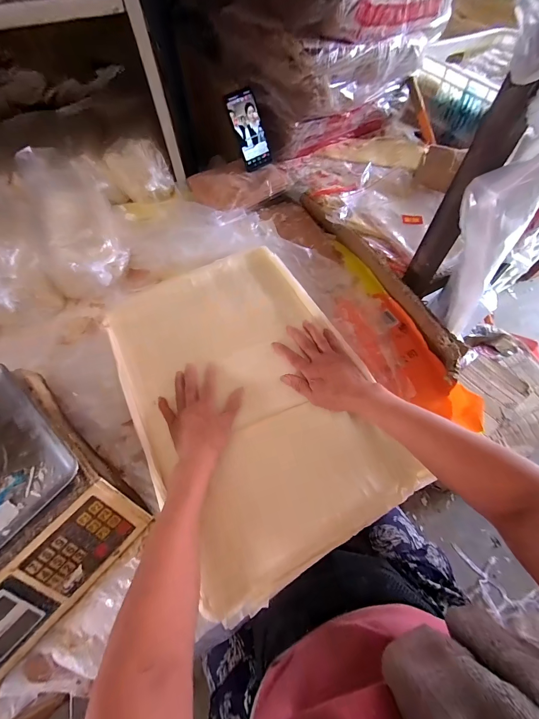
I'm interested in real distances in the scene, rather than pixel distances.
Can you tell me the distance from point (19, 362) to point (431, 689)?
0.73 metres

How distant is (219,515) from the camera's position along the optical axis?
1.291 ft

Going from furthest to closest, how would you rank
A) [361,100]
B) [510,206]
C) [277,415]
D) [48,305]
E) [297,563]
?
[361,100] → [48,305] → [277,415] → [297,563] → [510,206]

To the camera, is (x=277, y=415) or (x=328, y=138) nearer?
(x=277, y=415)

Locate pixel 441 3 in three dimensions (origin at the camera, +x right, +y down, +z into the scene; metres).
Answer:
(0.396, -0.820, 0.672)

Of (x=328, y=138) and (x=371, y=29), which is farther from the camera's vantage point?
(x=328, y=138)

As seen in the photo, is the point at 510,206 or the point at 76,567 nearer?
the point at 510,206

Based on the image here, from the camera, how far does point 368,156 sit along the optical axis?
0.81m

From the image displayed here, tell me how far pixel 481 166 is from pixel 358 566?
0.54m

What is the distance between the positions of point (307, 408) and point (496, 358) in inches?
33.60

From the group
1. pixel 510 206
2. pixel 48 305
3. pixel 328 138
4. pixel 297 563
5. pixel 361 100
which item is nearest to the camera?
pixel 510 206

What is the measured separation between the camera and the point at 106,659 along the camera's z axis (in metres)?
0.25

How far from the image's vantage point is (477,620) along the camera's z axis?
0.23m

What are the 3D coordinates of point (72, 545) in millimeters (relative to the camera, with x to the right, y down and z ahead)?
(-251, 237, 372)

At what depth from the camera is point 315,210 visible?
0.71m

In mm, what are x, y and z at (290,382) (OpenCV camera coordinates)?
(33, 36, 451)

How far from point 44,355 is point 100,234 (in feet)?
0.85

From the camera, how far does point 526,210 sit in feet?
1.09

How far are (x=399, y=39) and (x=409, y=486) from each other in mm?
939

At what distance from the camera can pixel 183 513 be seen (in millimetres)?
333

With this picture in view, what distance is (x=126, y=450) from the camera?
473 millimetres

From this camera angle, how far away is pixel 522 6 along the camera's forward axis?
243mm
